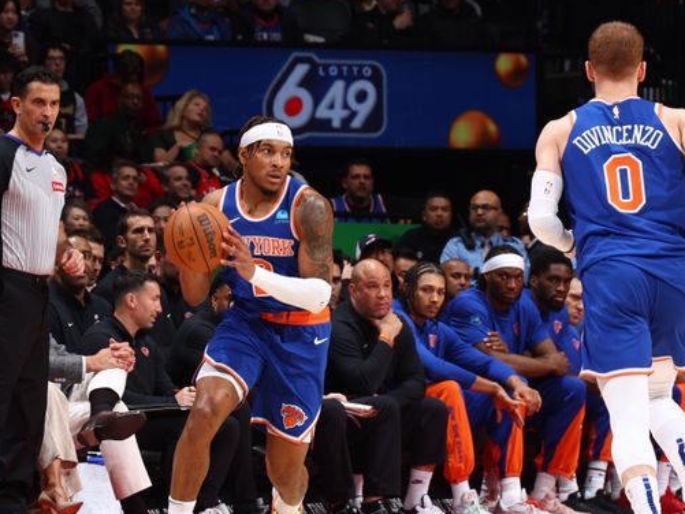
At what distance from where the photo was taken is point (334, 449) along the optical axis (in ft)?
68.6

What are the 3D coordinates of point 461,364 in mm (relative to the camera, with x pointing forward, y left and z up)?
(23529, -832, -751)

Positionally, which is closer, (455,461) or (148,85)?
(455,461)

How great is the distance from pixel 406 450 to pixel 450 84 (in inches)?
472

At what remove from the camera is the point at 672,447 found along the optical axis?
1378 centimetres

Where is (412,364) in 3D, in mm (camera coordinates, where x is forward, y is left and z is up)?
(22309, -463, -712)

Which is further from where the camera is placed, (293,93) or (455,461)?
(293,93)

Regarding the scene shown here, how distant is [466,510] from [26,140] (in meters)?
6.24

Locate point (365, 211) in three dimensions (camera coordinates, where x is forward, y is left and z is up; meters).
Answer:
(30.98, -0.21, 0.42)

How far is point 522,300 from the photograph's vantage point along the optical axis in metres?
24.6

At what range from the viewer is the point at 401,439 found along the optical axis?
2210 centimetres

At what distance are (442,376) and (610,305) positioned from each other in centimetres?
955

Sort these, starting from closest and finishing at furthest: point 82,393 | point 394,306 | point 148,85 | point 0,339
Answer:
point 0,339
point 82,393
point 394,306
point 148,85

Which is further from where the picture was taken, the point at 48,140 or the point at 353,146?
the point at 353,146

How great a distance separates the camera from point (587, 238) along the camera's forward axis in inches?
547

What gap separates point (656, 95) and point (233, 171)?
6270 millimetres

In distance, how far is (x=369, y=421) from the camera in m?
21.4

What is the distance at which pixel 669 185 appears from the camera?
542 inches

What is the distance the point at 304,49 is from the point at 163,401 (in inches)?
513

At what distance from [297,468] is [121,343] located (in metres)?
3.81

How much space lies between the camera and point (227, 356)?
14955 mm

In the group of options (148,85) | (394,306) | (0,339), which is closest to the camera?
(0,339)

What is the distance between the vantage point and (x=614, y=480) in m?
25.2
